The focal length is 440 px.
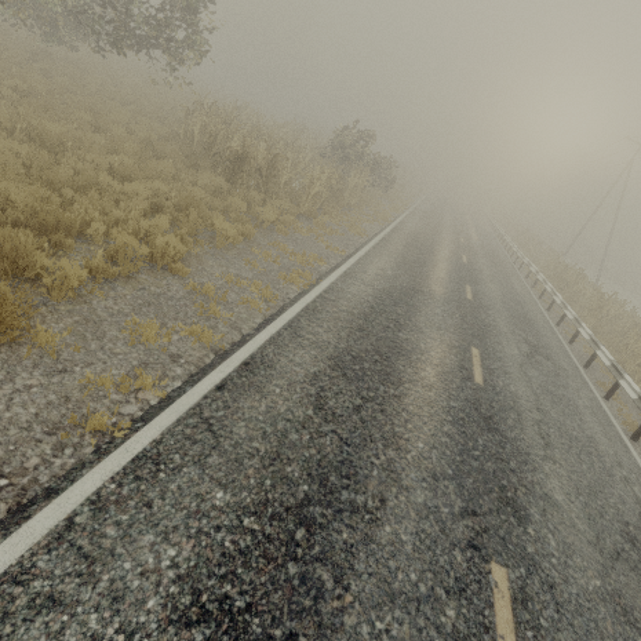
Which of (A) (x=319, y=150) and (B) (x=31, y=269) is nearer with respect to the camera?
(B) (x=31, y=269)

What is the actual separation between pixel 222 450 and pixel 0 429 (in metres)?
1.86

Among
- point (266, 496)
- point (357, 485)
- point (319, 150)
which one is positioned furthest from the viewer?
point (319, 150)

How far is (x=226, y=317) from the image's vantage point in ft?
23.3

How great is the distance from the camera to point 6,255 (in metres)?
5.70

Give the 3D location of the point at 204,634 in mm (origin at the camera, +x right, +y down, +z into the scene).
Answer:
(-742, 2027, 3103)

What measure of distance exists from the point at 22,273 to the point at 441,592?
6.00 meters

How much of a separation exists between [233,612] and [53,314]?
13.1 ft

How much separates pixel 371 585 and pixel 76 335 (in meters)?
4.13

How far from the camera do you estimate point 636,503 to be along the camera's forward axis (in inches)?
277

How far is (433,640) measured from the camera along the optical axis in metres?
3.66

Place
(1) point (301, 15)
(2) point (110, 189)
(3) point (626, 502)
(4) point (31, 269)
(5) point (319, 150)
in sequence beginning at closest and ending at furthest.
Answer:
(4) point (31, 269), (3) point (626, 502), (2) point (110, 189), (5) point (319, 150), (1) point (301, 15)

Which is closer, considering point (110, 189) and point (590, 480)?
point (590, 480)

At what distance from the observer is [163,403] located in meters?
4.87

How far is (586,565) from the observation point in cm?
517

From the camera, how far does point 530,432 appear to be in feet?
24.5

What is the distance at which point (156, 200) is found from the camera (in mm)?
9989

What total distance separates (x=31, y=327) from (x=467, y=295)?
11.9m

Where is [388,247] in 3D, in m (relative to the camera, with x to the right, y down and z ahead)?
(2.43, -2.64, 15.42)

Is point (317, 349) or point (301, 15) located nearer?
point (317, 349)

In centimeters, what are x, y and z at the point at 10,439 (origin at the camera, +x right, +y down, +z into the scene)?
(-259, 97, 395)
